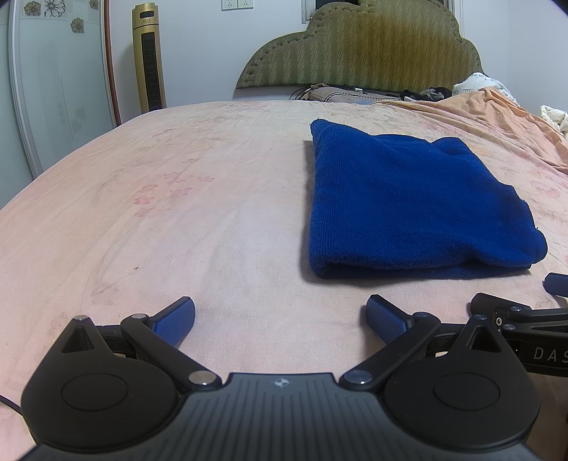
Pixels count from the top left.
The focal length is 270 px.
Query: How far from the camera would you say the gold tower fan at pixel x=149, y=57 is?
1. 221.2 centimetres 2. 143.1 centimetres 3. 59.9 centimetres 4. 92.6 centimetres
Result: 4.
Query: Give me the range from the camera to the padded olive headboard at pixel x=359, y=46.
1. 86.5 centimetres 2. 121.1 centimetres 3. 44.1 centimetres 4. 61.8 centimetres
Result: 2.
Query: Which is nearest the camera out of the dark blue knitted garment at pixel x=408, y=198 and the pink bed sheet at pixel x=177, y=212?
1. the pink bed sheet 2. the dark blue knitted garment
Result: 2.
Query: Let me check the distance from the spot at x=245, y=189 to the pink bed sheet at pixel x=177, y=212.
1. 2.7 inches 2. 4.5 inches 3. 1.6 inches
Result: 1.
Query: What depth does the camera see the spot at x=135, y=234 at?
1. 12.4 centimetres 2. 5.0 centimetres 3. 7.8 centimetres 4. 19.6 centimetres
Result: 4.
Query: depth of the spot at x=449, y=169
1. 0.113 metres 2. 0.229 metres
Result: 2.
